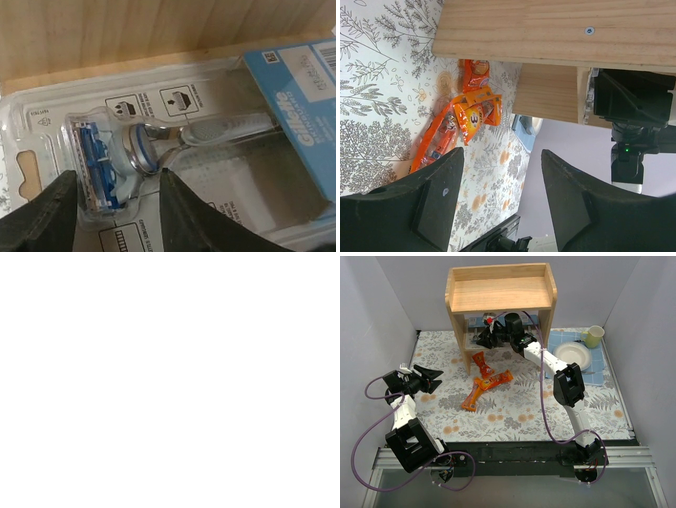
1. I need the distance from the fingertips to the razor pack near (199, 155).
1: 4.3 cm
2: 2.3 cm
1
